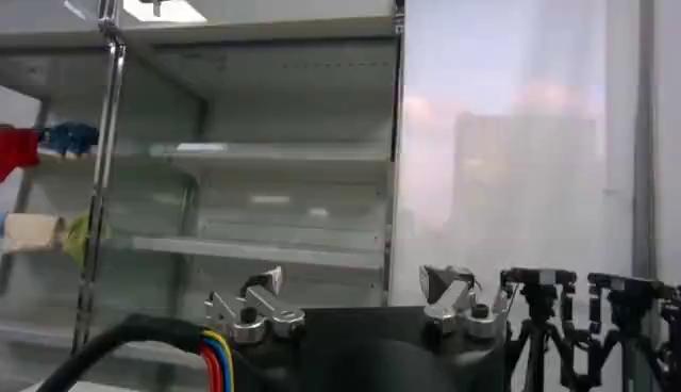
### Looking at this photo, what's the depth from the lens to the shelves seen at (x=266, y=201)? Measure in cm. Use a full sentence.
From the viewpoint of this photo, the shelves seen at (x=266, y=201) are 158 cm away.

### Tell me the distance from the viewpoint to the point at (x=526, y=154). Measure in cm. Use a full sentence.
Relative to the camera, the point at (x=526, y=154) sits at a depth of 162 cm.

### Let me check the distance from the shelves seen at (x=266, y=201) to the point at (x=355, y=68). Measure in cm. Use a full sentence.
Taking depth into account, the shelves seen at (x=266, y=201) and the point at (x=355, y=68) are 69 cm apart.

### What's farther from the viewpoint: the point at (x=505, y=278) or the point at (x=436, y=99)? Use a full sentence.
From the camera's viewpoint, the farther of the point at (x=505, y=278) and the point at (x=436, y=99) is the point at (x=436, y=99).

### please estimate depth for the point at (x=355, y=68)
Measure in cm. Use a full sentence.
Measured from the camera, the point at (x=355, y=68) is 133 cm away.

